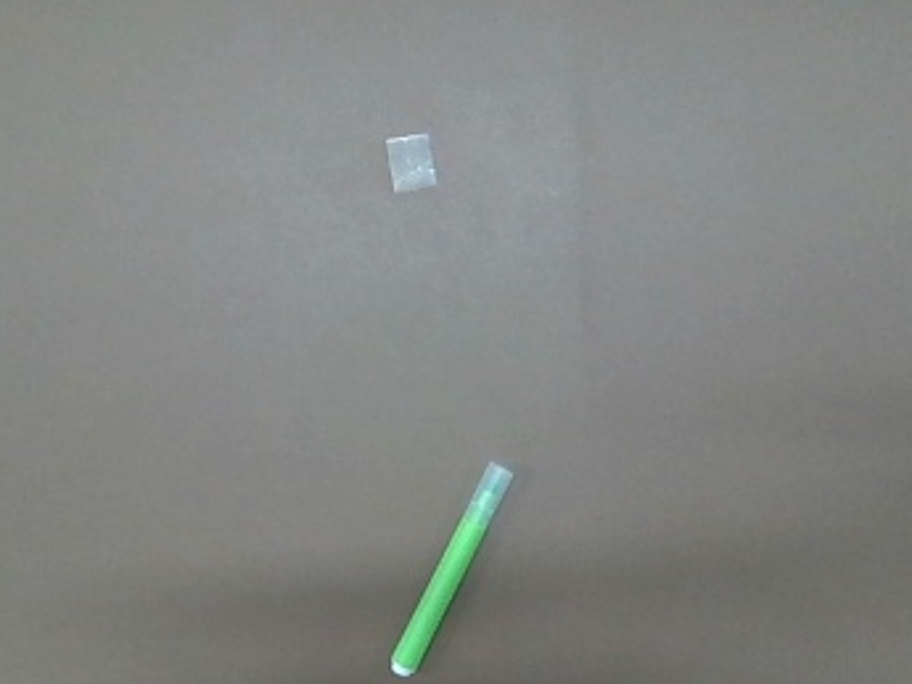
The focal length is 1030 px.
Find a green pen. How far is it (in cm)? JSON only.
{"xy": [466, 542], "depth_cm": 57.3}
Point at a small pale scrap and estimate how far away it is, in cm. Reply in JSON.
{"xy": [405, 154], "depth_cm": 56.8}
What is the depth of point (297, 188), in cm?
57.2
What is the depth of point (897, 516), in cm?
57.4
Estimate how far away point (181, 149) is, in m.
0.572
